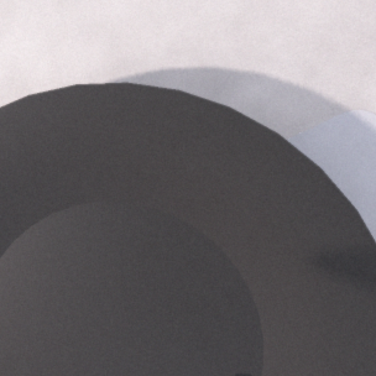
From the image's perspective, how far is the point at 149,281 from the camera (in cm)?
18.7

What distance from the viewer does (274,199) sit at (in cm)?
17.2

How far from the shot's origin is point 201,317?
0.189 m

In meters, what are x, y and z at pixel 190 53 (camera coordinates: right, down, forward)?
(0.000, -0.059, 0.181)

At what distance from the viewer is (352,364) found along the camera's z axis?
0.179m

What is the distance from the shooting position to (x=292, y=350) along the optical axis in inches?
7.35

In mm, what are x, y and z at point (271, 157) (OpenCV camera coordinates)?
(32, -12, 166)

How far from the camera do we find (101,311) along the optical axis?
18.8 centimetres

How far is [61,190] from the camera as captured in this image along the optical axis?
7.06 inches

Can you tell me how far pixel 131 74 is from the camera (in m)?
0.182

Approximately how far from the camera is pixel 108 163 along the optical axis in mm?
176
